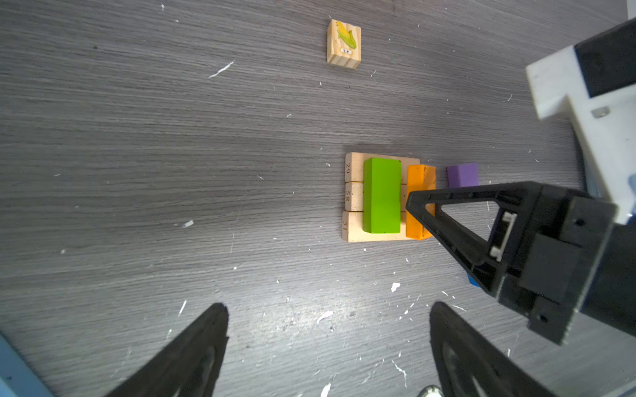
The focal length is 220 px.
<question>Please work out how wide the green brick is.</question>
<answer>3.2 centimeters</answer>
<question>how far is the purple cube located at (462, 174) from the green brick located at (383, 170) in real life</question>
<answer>10.8 centimeters</answer>
